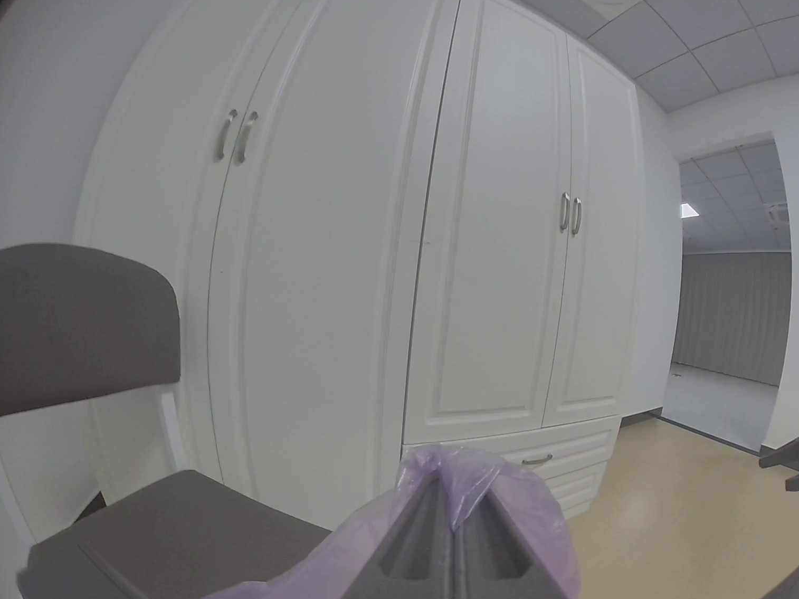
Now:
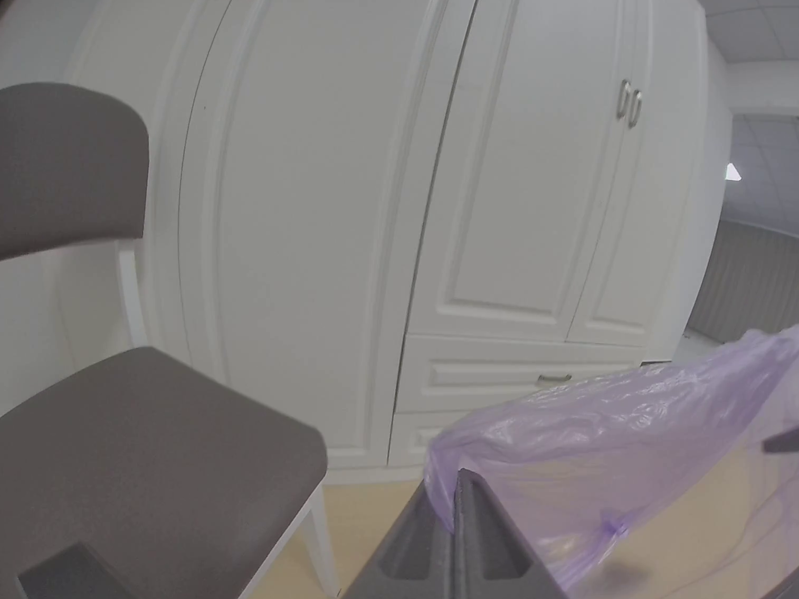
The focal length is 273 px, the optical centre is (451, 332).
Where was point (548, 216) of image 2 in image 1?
[509, 331]
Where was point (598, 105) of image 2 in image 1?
[542, 225]
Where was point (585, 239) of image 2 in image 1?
[545, 341]
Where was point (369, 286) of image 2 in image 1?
[369, 412]
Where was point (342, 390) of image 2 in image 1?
[353, 494]
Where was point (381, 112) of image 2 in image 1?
[365, 274]
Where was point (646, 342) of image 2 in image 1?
[620, 408]
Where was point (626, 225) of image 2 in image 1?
[581, 319]
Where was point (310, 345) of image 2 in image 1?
[324, 461]
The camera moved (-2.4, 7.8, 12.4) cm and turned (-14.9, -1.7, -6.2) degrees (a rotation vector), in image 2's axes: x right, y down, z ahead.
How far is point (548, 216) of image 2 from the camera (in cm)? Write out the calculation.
Same point in image 1: (509, 331)
Lens distortion: too large to triangulate
Depth by eye ≈ 49.9 cm
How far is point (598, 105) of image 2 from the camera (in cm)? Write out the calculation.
Same point in image 1: (542, 225)
Lens distortion: too large to triangulate
Depth by eye ≈ 42.8 cm
